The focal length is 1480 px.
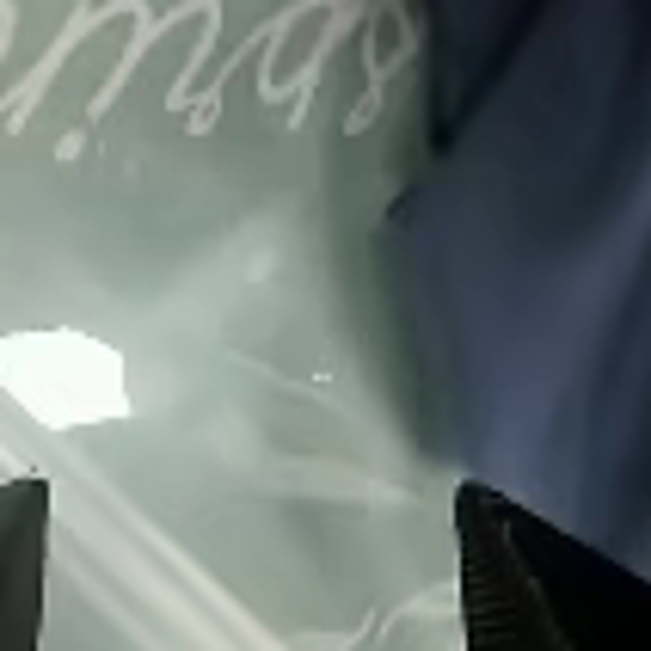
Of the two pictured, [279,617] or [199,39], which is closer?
[199,39]

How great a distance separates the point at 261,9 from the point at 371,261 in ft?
0.165

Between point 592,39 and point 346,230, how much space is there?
0.151ft

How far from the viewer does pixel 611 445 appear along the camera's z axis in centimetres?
25.8

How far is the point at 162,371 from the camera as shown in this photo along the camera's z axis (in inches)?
8.26

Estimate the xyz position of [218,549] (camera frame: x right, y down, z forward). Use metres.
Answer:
(-0.017, 0.036, 0.236)

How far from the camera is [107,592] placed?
22.3cm

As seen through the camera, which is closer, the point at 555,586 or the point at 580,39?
the point at 555,586

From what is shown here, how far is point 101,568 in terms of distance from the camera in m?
0.219

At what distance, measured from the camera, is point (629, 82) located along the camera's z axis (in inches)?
8.67

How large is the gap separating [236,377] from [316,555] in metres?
0.047

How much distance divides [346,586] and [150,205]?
0.096 metres

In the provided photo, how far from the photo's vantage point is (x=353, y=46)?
0.687 ft

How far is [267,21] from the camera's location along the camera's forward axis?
19.7cm

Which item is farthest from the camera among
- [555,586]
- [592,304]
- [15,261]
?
[592,304]

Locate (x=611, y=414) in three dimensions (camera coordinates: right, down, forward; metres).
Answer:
(0.049, 0.015, 0.255)

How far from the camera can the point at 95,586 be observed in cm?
22.0

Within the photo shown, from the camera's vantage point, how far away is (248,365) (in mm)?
221

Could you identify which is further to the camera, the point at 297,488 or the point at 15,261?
the point at 297,488

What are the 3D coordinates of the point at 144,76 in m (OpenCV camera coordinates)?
(-0.023, -0.032, 0.187)

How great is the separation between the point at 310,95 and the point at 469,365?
0.061m

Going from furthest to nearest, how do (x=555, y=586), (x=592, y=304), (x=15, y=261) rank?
(x=592, y=304)
(x=15, y=261)
(x=555, y=586)

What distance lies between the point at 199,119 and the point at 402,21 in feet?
0.121
